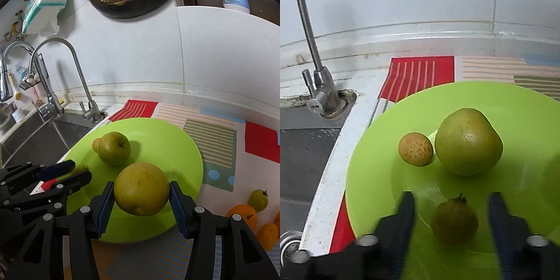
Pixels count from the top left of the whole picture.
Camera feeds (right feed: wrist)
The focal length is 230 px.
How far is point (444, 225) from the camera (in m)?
0.13
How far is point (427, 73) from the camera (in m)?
0.29
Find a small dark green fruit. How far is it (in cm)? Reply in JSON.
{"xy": [454, 221], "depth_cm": 12.7}
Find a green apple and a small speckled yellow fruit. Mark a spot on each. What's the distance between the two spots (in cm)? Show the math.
Green apple: pixel (467, 141), depth: about 15.3 cm
Small speckled yellow fruit: pixel (415, 149), depth: about 17.2 cm
Difference in the image plane: about 3.9 cm
Depth difference = 17.2 - 15.3 = 1.9 cm
Distance = sqrt(difference in the image plane^2 + depth difference^2) = sqrt(3.9^2 + 1.9^2) = 4.3 cm
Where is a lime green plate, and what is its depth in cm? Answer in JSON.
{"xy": [529, 117], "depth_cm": 22.1}
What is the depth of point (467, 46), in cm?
30.7
